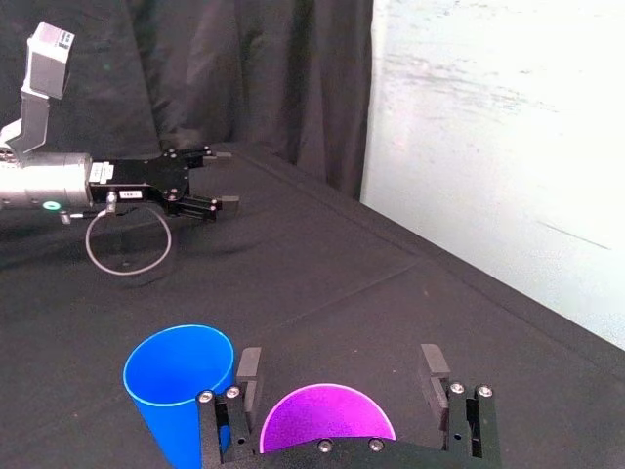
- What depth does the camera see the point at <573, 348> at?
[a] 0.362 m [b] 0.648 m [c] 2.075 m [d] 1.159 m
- [a]
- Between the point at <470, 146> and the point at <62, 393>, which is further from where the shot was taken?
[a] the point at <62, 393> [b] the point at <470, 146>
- [b]
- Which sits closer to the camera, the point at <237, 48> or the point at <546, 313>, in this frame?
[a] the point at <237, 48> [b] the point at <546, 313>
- [b]
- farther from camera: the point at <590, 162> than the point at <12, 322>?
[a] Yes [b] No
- [a]
